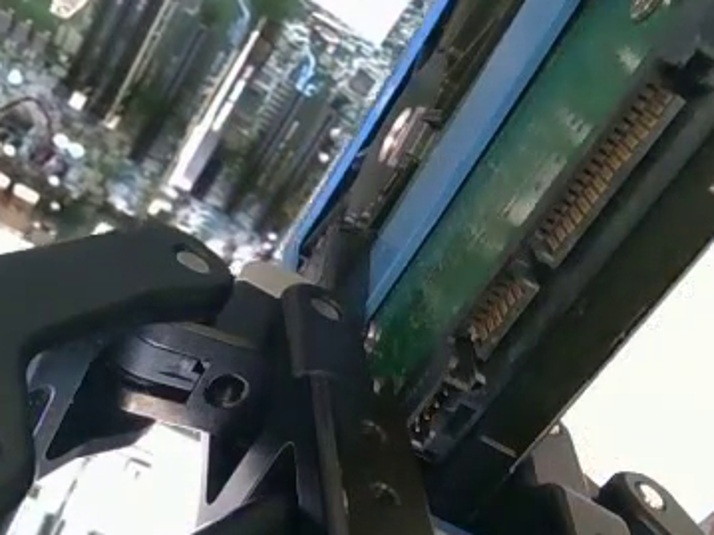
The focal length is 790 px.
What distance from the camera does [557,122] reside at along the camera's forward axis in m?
0.110

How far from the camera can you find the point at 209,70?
446 mm

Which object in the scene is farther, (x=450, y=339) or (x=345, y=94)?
(x=345, y=94)

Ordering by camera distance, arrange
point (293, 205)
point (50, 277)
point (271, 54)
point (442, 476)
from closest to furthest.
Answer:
point (50, 277)
point (442, 476)
point (271, 54)
point (293, 205)

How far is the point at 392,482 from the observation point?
0.280 ft

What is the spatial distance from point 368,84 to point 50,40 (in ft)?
0.574

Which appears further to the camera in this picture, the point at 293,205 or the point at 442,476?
the point at 293,205

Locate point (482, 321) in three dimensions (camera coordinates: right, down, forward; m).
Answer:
(0.018, 0.008, 0.110)

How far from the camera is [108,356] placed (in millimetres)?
102

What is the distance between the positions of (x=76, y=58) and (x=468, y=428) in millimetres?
397

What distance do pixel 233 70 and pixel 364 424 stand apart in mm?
310

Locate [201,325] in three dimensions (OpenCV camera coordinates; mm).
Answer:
(-21, 8, 107)

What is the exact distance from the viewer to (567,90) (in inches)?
4.37

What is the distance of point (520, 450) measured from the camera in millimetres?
111

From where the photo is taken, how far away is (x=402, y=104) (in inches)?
7.04

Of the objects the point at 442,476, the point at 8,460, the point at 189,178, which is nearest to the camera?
the point at 8,460

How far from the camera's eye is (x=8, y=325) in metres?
0.083

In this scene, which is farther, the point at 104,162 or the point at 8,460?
the point at 104,162

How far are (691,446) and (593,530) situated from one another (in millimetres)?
561

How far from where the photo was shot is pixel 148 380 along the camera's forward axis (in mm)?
105

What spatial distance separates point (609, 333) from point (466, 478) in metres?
0.030

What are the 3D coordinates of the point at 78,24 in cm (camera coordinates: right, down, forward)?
(-15.0, -13.0, 43.6)

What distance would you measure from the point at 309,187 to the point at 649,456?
13.60 inches
